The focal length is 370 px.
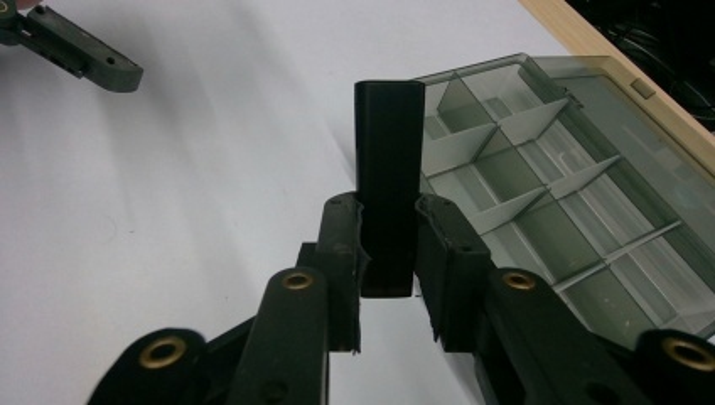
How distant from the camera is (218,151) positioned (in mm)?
233

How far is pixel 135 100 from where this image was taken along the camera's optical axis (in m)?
0.243

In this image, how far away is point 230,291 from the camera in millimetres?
192

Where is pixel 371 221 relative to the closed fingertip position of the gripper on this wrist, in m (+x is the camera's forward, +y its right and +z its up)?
(-0.019, -0.005, 0.001)

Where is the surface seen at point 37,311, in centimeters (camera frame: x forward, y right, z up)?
(17.4, -15.3, -5.2)

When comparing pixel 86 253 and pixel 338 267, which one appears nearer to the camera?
pixel 338 267

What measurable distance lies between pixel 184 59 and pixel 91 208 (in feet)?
0.419

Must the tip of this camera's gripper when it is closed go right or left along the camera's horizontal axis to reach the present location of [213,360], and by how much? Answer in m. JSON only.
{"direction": "left", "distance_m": 0.033}

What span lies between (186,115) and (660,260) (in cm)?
31.7

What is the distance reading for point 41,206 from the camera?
19.9cm

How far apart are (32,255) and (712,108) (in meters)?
1.958

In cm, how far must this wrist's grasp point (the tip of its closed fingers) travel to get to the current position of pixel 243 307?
11.3

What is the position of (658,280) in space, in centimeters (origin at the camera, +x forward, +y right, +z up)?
(22.9, 19.0, -5.0)

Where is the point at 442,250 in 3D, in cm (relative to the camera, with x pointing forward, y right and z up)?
(7.6, 1.8, -1.0)

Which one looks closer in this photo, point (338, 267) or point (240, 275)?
point (338, 267)

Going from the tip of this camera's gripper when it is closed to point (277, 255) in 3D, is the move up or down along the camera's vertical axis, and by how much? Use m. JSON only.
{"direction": "down", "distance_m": 0.024}

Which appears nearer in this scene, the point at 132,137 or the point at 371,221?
the point at 371,221

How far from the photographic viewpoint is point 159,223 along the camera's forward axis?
204 millimetres

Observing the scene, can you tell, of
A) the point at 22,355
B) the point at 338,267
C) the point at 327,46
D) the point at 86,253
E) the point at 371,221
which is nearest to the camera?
the point at 338,267

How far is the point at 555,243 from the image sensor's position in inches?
8.29

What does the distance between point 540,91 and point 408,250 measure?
226 millimetres

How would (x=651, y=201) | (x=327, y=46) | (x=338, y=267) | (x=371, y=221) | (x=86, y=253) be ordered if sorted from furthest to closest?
(x=327, y=46) → (x=651, y=201) → (x=86, y=253) → (x=371, y=221) → (x=338, y=267)

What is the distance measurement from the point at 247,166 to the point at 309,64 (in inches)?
4.10

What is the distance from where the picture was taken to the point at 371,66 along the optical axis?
29.3cm

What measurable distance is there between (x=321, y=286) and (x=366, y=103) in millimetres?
43

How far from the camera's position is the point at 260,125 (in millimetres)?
248

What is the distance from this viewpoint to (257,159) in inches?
9.22
